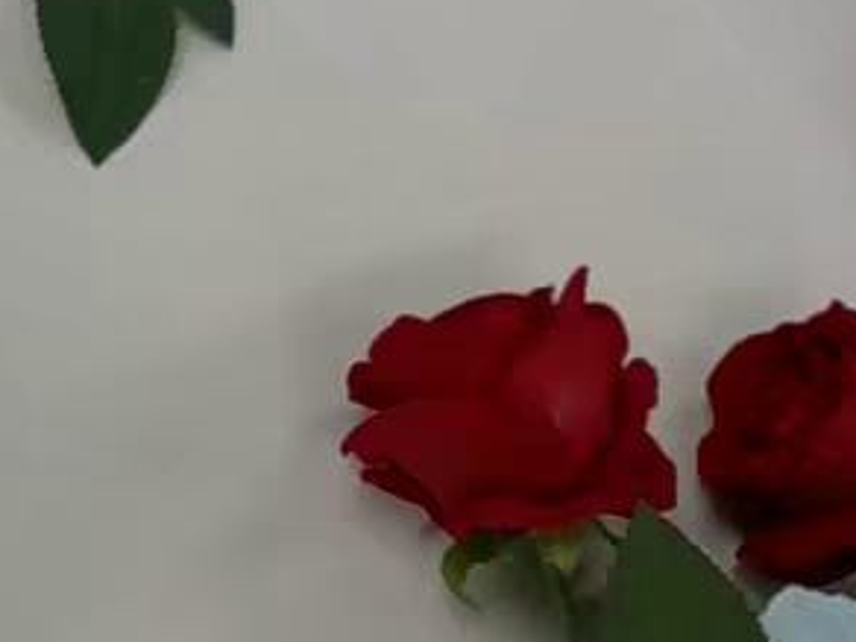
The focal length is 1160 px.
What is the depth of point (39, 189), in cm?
33.1
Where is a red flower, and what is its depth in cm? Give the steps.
Location: (499, 411)
Edge pixels: (478, 299), (522, 529)
Apparent size = sqrt((522 - 478)^2 + (529 - 299)^2) = 234 px
Real size ≈ 6.1 cm
Distance = focal length * real size / apparent size = 1160 * 6.1 / 234 = 30.2 cm
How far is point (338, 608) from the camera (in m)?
0.31
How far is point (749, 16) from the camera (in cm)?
45.4
